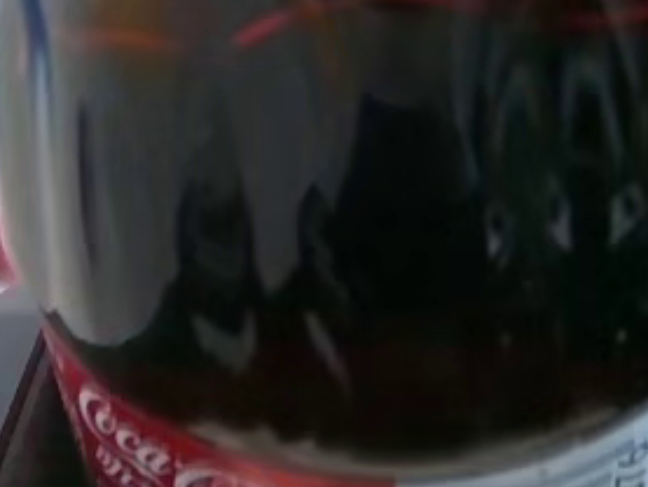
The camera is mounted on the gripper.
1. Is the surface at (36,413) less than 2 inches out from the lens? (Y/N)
N
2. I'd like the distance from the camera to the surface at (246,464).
2.2 inches
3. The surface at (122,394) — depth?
2.3 inches
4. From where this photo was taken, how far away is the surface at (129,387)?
2.2 inches
